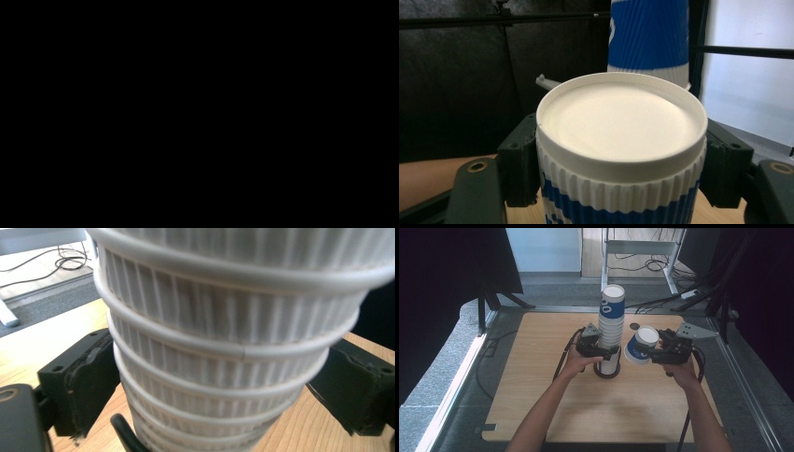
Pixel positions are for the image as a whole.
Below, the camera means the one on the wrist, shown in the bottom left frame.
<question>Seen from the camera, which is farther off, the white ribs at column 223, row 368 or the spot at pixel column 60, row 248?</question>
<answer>the spot at pixel column 60, row 248</answer>
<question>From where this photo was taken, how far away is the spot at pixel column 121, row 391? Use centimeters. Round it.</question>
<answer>approximately 26 centimeters</answer>
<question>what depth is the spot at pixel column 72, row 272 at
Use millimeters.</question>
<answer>approximately 1680 millimeters</answer>
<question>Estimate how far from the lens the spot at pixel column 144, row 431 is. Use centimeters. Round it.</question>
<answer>approximately 8 centimeters</answer>
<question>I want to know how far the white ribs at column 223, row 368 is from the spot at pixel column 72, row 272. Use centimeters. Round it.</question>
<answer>approximately 202 centimeters</answer>
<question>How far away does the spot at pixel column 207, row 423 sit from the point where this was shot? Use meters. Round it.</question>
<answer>approximately 0.06 meters</answer>
